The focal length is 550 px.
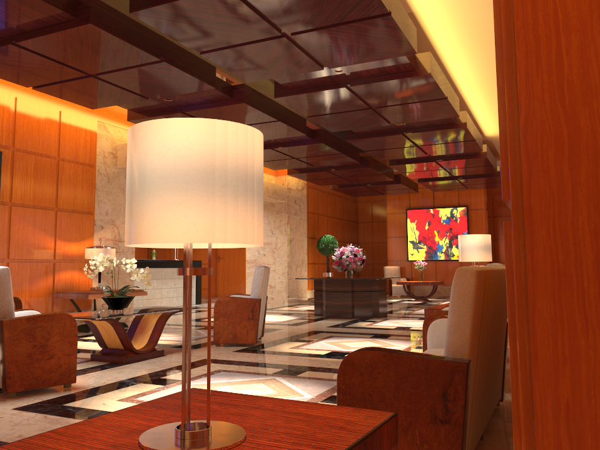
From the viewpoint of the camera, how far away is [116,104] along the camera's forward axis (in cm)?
785

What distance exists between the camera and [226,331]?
666 centimetres

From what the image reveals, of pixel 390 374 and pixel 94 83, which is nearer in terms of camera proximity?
pixel 390 374

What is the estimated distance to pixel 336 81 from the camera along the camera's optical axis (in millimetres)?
7245

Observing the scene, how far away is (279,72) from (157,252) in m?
13.2

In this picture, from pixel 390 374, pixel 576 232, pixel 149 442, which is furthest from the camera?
pixel 390 374

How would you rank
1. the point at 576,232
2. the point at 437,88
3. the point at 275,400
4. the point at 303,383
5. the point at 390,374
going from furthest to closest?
the point at 437,88
the point at 303,383
the point at 390,374
the point at 275,400
the point at 576,232

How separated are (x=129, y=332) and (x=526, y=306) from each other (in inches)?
221

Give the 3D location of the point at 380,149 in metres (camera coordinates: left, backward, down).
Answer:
(-1.61, -11.05, -1.51)

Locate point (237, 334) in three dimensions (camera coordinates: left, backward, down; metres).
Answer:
(0.75, -6.65, 1.30)

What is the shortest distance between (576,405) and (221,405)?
0.96 m

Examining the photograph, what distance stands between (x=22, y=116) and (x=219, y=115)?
288 cm

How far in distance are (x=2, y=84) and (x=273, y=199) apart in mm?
7871

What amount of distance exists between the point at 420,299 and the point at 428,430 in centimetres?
1342

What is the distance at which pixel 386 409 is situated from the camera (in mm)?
2333

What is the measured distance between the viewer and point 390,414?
1547 mm

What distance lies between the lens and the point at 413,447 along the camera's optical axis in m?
2.27

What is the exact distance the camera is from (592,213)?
1.14 metres

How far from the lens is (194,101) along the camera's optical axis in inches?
317

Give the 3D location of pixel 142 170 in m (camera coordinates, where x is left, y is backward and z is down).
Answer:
(0.36, -1.24, -0.12)

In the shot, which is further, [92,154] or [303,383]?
[92,154]

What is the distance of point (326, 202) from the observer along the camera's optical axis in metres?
18.8
